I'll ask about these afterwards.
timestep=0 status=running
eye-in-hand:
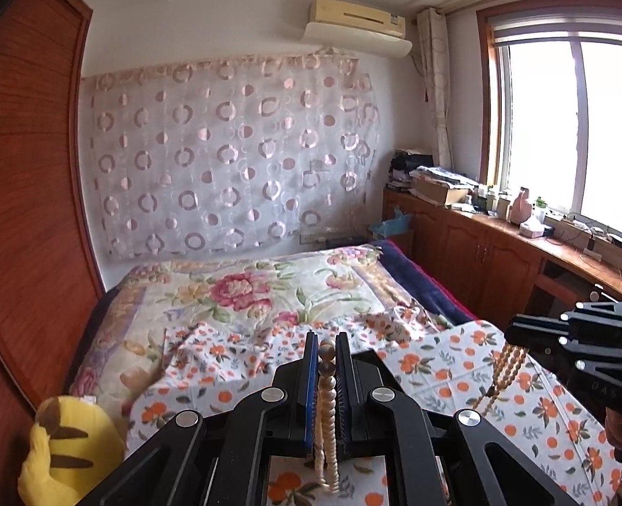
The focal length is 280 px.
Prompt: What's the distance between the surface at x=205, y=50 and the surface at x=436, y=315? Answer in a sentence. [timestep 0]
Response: A string stretched from the surface at x=205, y=50 to the surface at x=436, y=315 would measure 2.21m.

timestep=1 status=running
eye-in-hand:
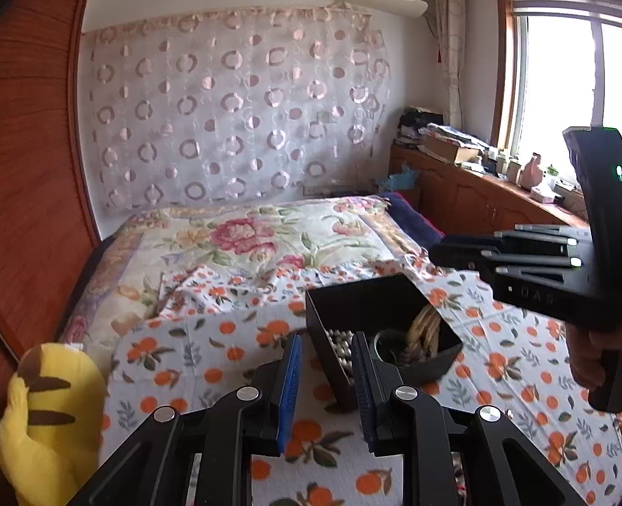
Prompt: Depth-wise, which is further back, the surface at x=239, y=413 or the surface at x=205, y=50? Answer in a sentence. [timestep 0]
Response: Given the surface at x=239, y=413 and the surface at x=205, y=50, the farther one from the lens is the surface at x=205, y=50.

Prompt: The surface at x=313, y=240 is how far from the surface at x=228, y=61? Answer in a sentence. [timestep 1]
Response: A string stretched from the surface at x=228, y=61 to the surface at x=313, y=240 would measure 1.47m.

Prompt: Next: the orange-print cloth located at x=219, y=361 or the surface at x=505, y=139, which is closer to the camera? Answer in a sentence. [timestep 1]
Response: When the orange-print cloth located at x=219, y=361 and the surface at x=505, y=139 are compared by distance to the camera, the closer is the orange-print cloth located at x=219, y=361.

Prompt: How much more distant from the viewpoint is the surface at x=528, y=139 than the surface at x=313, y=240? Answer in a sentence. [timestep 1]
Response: The surface at x=528, y=139 is more remote from the camera than the surface at x=313, y=240 by 0.30m.

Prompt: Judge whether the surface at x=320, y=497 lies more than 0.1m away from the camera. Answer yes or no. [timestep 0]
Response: Yes.

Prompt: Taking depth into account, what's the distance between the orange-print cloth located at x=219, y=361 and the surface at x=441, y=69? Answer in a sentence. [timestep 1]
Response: The distance of the orange-print cloth located at x=219, y=361 from the surface at x=441, y=69 is about 2.49m.

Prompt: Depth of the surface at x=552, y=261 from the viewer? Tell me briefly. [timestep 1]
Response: The surface at x=552, y=261 sits 0.11m from the camera.

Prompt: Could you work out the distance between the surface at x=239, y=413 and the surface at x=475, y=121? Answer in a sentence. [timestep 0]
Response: The straight-line distance between the surface at x=239, y=413 and the surface at x=475, y=121 is 2.27m.

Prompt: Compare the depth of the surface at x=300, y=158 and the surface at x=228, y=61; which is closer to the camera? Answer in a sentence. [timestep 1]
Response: From the camera's viewpoint, the closer of the surface at x=300, y=158 and the surface at x=228, y=61 is the surface at x=228, y=61.

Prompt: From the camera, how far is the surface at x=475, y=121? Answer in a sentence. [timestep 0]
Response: From where the picture was taken, the surface at x=475, y=121 is about 1.65m away.

